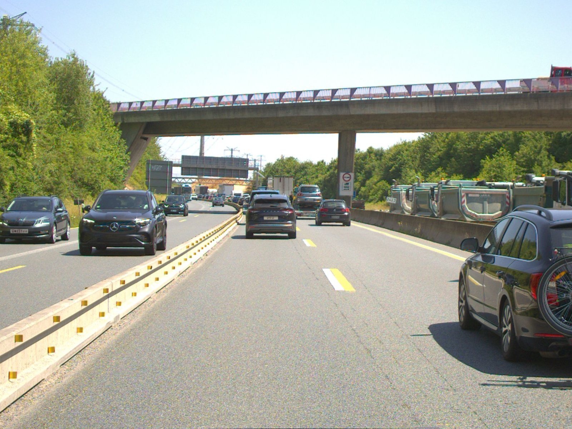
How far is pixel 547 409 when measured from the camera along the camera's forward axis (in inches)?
354

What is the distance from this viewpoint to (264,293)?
18895 millimetres

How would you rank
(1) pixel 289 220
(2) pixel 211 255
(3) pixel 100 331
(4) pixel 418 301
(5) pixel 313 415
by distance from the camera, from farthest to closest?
(1) pixel 289 220
(2) pixel 211 255
(4) pixel 418 301
(3) pixel 100 331
(5) pixel 313 415

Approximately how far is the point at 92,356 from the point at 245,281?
32.8ft

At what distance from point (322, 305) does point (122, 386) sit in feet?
24.4

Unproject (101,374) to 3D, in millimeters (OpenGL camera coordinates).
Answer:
(-1553, -1340, -10340)

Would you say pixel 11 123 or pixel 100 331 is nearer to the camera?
pixel 100 331

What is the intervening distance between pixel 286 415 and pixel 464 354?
3.80m

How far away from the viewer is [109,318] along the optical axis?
1308 centimetres

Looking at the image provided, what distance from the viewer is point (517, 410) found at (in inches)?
348

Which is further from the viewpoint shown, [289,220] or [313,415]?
[289,220]

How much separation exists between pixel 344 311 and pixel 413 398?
6976 mm

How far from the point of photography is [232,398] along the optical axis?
30.3 feet

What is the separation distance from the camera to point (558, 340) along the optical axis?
10.1 meters

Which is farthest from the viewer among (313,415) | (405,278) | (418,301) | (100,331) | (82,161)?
(82,161)

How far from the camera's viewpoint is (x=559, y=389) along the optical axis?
9.78 meters

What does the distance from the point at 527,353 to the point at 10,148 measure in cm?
4604

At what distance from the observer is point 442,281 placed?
2203cm

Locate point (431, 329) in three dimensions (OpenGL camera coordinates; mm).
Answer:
(1693, -1334, -14252)

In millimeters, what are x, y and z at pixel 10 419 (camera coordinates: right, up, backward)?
(-1853, -1367, -8258)

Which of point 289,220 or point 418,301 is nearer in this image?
point 418,301

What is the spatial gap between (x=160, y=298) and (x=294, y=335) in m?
4.63

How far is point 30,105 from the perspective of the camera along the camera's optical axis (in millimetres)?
67923
